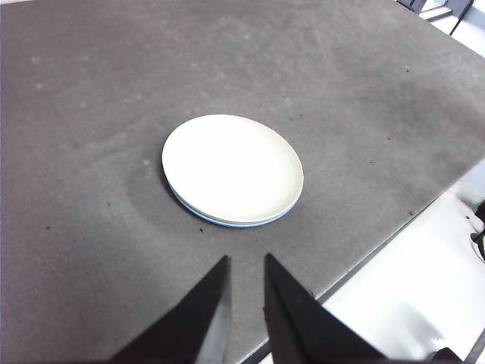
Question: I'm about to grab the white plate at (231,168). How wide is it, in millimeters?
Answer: 205

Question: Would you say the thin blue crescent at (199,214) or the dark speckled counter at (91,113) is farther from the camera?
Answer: dark speckled counter

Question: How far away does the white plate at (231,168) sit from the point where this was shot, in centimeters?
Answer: 50.8

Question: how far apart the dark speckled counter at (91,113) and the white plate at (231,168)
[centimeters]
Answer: 23.6

